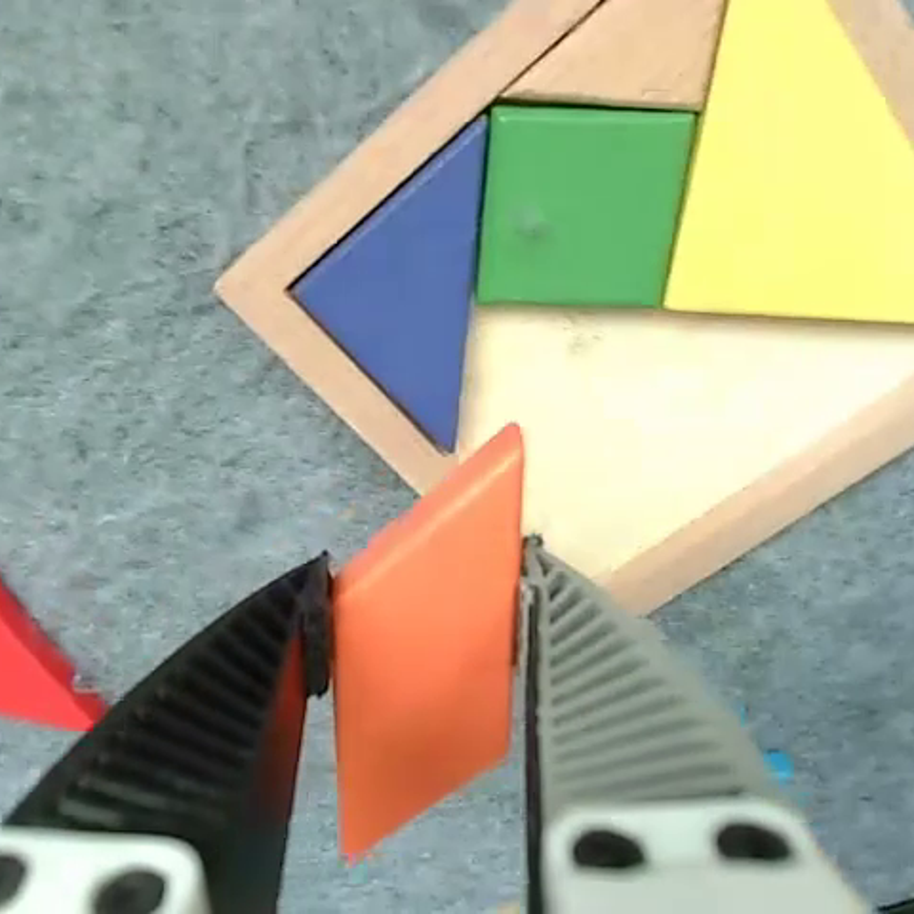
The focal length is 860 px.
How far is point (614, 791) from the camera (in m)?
0.082
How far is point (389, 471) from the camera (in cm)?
19.1
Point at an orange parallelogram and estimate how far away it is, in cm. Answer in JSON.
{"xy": [425, 600], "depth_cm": 12.4}
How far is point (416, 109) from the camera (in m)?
0.148
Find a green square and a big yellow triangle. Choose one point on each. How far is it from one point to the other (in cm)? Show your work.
Green square: at (585, 181), depth ≈ 15.2 cm
Big yellow triangle: at (819, 218), depth ≈ 15.5 cm
Offset in the image plane ≈ 4.3 cm
Depth offset = 15.5 − 15.2 = 0.3 cm
Total distance = √(offset in the image plane² + depth offset²) = √(4.3² + 0.3²) = 4.3 cm
